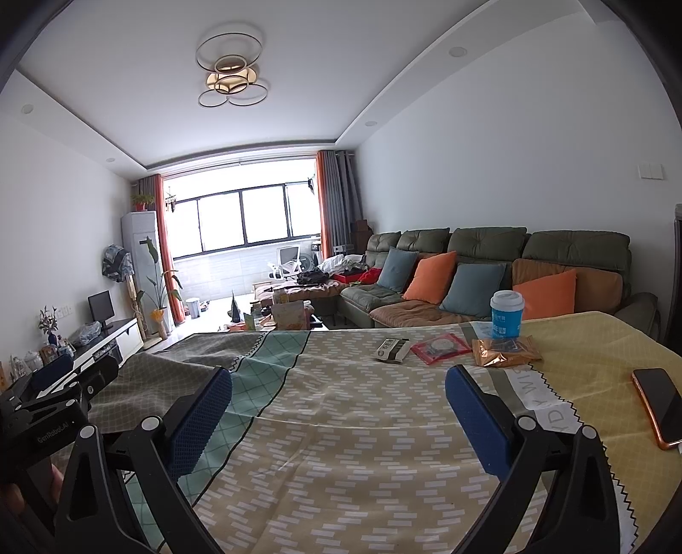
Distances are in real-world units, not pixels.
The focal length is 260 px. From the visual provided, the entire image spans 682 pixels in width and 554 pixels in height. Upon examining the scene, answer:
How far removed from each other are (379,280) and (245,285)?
3104mm

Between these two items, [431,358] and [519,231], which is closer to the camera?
[431,358]

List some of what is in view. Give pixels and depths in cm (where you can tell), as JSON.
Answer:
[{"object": "phone", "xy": [659, 405]}, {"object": "cloth-covered table", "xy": [341, 448], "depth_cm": 20.6}, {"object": "green sofa", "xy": [487, 245], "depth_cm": 150.3}, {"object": "red packet", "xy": [441, 348], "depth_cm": 36.8}, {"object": "small dark wrapper", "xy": [392, 350], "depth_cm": 37.4}, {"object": "blue paper cup", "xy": [506, 314], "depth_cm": 34.3}]

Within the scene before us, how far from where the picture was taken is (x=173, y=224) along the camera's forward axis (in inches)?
162.61

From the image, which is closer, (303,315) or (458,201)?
(303,315)

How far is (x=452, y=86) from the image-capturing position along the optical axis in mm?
1611

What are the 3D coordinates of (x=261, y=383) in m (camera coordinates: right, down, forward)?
(-0.103, 0.121, 0.330)

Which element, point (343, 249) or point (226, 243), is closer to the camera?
point (343, 249)

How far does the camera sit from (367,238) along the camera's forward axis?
3539 millimetres

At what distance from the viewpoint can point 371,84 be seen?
75.91 inches

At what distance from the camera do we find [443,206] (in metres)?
2.14

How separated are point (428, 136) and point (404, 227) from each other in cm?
106.2

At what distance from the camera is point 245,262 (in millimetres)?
4710

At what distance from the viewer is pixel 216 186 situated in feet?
14.01

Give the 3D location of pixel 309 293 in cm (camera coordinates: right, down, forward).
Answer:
(-25.5, 0.0, 237.3)

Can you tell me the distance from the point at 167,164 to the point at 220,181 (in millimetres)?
1413

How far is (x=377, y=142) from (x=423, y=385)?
347.1 centimetres

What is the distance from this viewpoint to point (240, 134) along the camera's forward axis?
2.62 meters
